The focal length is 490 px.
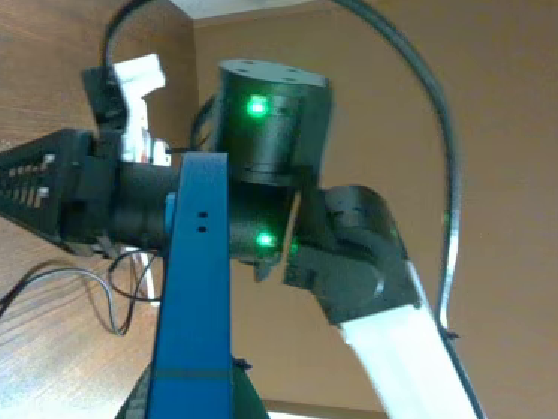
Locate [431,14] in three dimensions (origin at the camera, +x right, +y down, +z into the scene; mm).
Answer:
(268, -349, 919)

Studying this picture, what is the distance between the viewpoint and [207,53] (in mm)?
1001

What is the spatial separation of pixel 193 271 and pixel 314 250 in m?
0.193

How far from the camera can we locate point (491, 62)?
2.986ft

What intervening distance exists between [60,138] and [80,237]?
0.198 feet

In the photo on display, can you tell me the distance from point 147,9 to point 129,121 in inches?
19.95

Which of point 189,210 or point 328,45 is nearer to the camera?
point 189,210

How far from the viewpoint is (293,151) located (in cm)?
28.2

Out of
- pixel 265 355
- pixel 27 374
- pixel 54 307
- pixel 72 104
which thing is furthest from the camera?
pixel 265 355

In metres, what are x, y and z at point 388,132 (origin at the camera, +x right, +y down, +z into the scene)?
(0.200, -0.144, 0.953)

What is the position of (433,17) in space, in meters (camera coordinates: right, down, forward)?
(0.270, -0.343, 0.919)

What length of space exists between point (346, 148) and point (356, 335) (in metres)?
0.683

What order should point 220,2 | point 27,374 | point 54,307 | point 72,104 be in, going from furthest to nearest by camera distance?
point 220,2 → point 72,104 → point 54,307 → point 27,374

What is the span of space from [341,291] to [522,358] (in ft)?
2.652

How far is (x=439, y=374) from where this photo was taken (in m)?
0.338

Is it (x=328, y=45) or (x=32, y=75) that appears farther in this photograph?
(x=328, y=45)

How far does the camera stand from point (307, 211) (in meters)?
0.292

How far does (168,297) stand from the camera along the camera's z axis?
86mm

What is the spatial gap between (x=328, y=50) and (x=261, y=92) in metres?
0.745

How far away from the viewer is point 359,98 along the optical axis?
95.7 centimetres

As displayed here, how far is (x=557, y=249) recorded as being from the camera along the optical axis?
92.3 cm

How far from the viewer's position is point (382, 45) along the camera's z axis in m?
0.939
